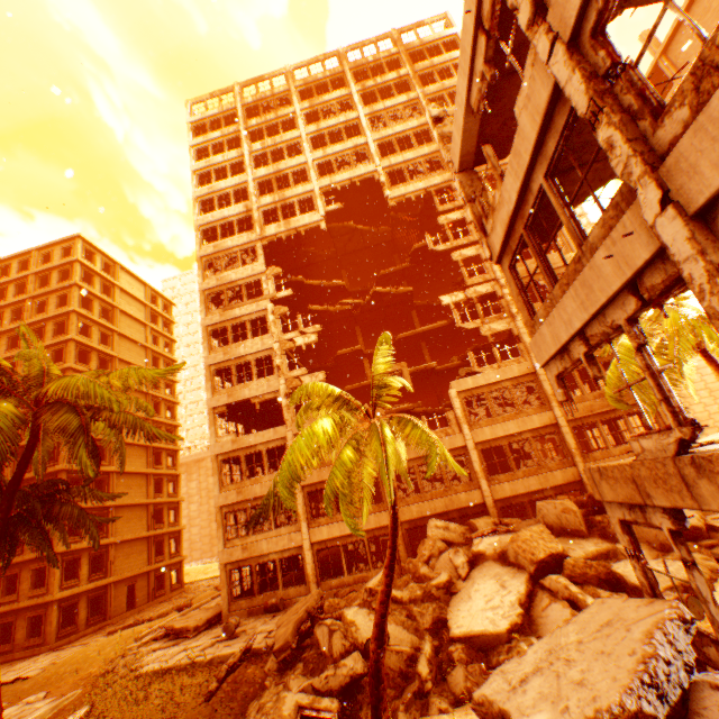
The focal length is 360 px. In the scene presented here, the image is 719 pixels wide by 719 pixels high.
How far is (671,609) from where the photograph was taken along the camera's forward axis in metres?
5.03

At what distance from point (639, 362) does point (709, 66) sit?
3.45 meters

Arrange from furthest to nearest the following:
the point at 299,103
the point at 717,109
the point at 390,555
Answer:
1. the point at 299,103
2. the point at 390,555
3. the point at 717,109

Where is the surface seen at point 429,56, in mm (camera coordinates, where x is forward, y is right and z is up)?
(32250, 6299, 27161)

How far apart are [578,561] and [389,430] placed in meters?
8.25

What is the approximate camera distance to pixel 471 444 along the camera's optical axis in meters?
19.8

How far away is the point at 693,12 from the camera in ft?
81.1

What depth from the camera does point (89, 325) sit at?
36.1m

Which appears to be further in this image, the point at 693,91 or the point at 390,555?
the point at 390,555

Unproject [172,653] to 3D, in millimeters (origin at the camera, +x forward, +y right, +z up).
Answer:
(15648, -8142, -12788)

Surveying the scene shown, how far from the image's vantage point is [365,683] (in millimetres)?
9250

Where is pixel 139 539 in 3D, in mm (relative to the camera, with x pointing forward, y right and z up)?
(35156, -21478, -17633)

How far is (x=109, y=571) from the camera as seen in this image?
3088 cm

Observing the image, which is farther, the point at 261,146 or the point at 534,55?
the point at 261,146

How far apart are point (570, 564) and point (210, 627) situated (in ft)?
58.4

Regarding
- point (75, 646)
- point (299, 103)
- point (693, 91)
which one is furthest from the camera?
point (299, 103)

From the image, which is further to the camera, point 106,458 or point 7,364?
point 106,458

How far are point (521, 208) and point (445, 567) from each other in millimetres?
14034

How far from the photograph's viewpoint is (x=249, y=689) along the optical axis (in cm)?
1163

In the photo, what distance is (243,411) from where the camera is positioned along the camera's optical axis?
86.6 feet

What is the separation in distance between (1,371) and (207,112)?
31430mm

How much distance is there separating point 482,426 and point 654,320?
955 centimetres

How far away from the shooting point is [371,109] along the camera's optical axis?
29453 millimetres
